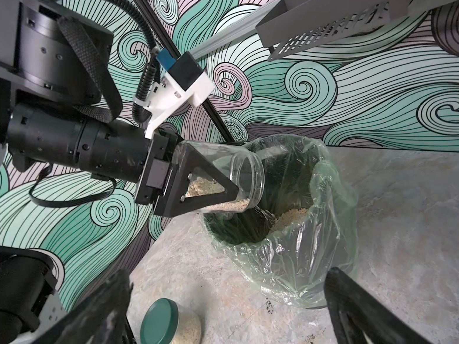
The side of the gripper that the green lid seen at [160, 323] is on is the left.
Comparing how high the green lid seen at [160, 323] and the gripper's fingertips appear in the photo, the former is lower.
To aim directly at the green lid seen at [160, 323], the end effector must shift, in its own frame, down.
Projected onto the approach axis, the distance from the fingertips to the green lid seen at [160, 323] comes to 0.153 m.
